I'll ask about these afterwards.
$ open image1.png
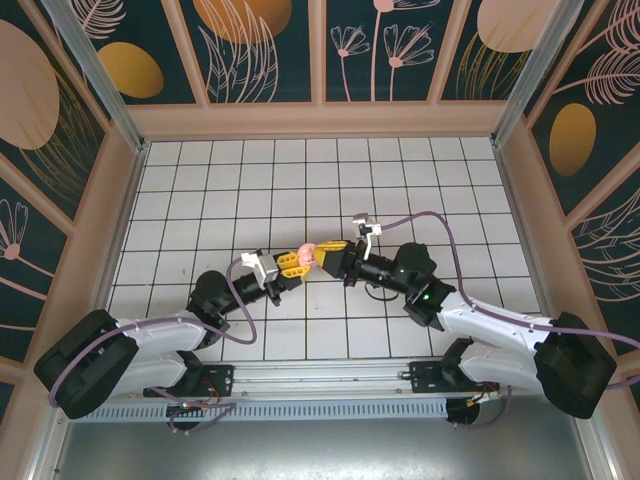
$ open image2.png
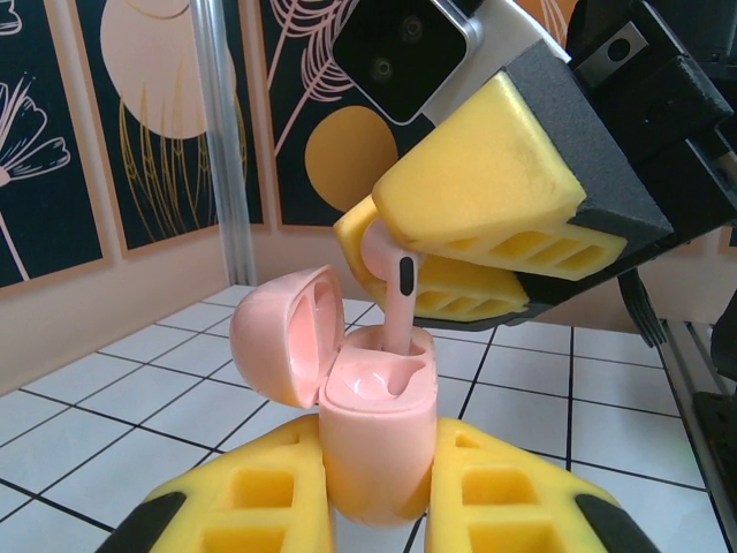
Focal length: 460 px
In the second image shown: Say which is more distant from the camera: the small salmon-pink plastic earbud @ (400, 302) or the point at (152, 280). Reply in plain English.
The point at (152, 280) is further.
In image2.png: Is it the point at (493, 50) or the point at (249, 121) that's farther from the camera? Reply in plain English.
That's the point at (249, 121).
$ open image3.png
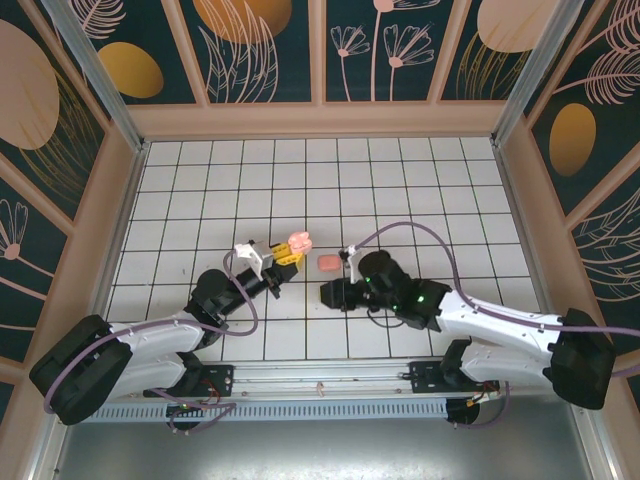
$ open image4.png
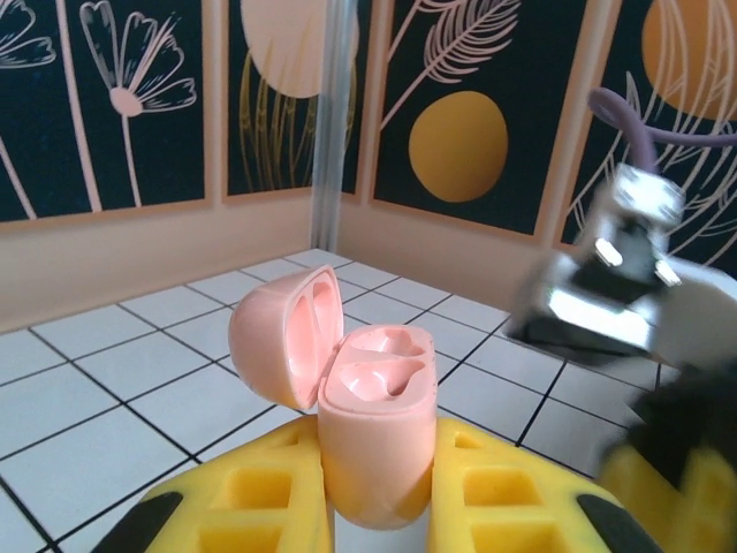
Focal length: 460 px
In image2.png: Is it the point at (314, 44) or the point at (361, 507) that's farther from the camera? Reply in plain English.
That's the point at (314, 44).
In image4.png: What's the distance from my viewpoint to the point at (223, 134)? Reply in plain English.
Roughly 704 millimetres.
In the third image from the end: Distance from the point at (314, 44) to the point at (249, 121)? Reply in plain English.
It's about 186 millimetres.
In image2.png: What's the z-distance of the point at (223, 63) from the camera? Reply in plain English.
I'd say 810 millimetres.
